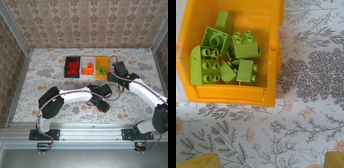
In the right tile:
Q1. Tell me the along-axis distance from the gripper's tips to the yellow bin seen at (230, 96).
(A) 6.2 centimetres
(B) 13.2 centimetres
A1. (B) 13.2 centimetres

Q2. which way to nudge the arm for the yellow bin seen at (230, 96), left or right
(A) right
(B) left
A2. (B) left

